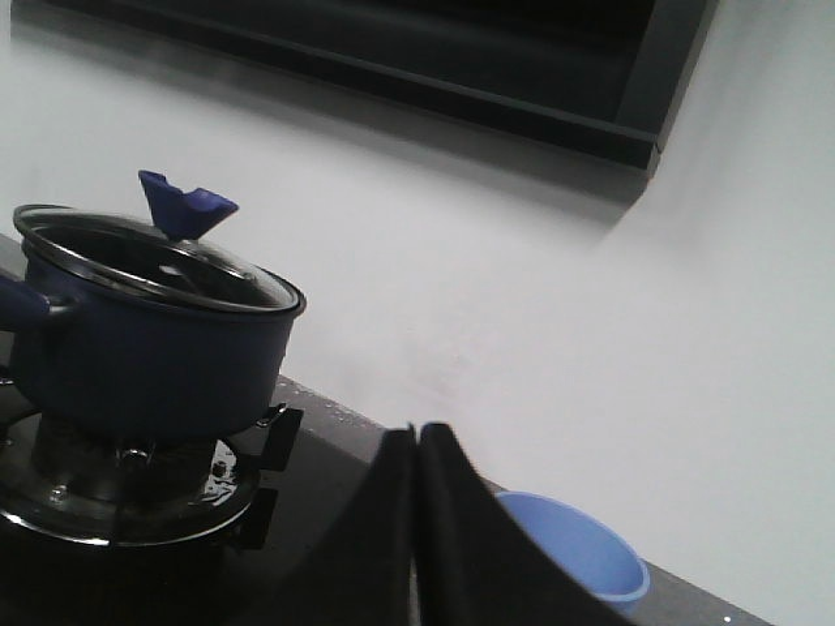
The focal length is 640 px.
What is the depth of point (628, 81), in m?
0.469
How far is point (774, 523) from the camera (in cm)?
51.5
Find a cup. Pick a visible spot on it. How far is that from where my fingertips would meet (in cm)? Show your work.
Where the fingertips would meet: at (429, 474), depth ≈ 11.7 cm
Cup: at (583, 547), depth ≈ 33.6 cm
Ahead = object depth - fingertip depth = 33.6 - 11.7 = 21.9 cm
Right of the fingertips ≈ 8.6 cm
Down from the fingertips ≈ 9.8 cm
Distance = √(ahead² + right² + down²) = √(21.9² + 8.6² + 9.8²) = 25.5 cm
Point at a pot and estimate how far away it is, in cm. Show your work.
Pixel: (151, 335)
Opposite edges: (102, 434), (181, 192)
Apparent span = √((181 - 102)² + (434 - 192)²) = 255 px
Physical span ≈ 14.3 cm
Depth = focal length · physical span / apparent span = 640 · 14.3 / 255 = 35.9 cm
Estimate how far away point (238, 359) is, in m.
0.364
